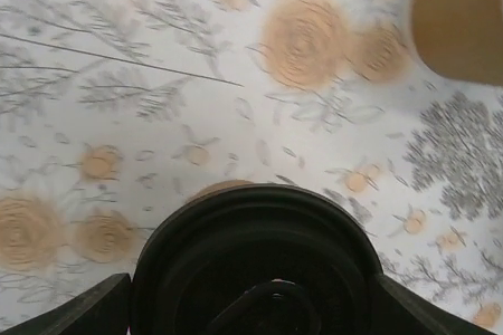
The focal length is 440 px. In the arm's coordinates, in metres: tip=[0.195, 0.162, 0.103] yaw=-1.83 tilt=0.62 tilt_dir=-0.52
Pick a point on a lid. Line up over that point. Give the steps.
Lid: at (249, 316)
Spot straight below the gripper: (250, 285)
Gap right in the picture: about -0.003 m
Gap up in the picture: about -0.005 m
Picture right, in the arm's axes = (cos(yaw), sin(yaw)) = (cos(-1.83), sin(-1.83)) = (-0.256, -0.967)
Picture up, in the arm's axes = (-sin(yaw), cos(yaw)) = (0.967, -0.256)
Move = gap right * picture right + gap up * picture up = -0.003 * (-0.256, -0.967) + (-0.005) * (0.967, -0.256) = (-0.004, 0.004) m
Goal = tip + move = (0.195, 0.162) + (-0.004, 0.004) = (0.191, 0.166) m
Length of the move = sqrt((-0.004)^2 + 0.004^2) = 0.006 m
Already lined up (within 0.02 m)? 0.006 < 0.02, so yes
